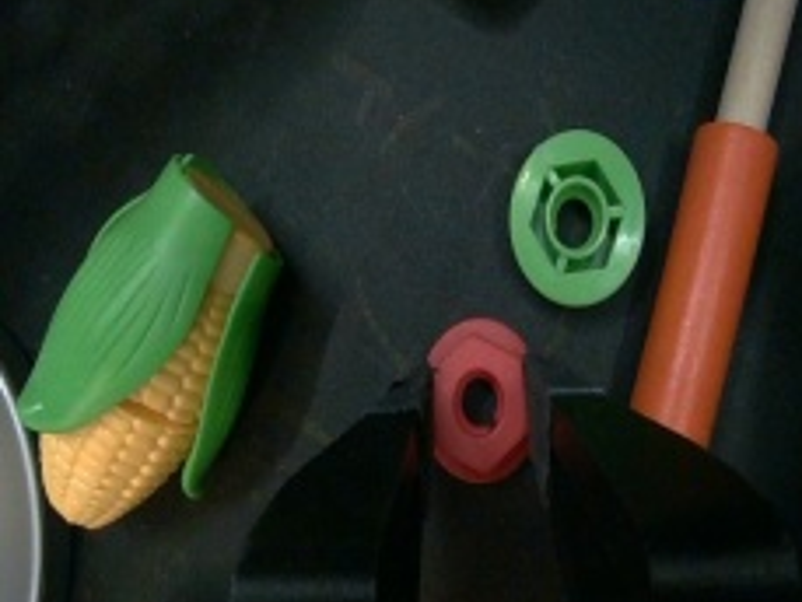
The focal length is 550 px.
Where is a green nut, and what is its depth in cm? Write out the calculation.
Position in the image: (576, 204)
Endpoints: (513, 218), (642, 218)
Size in the image = 642 - 513 = 129 px
True size: about 3.1 cm
Distance = focal length * true size / size in the image = 550 * 3.1 / 129 = 13.2 cm
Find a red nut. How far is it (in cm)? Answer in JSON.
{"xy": [481, 414], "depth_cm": 14.7}
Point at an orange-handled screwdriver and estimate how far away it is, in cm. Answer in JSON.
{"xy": [691, 334], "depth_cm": 13.0}
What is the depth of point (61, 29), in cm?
17.1
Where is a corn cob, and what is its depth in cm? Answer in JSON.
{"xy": [99, 470], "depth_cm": 13.0}
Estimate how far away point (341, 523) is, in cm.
7.9
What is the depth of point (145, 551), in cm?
15.9
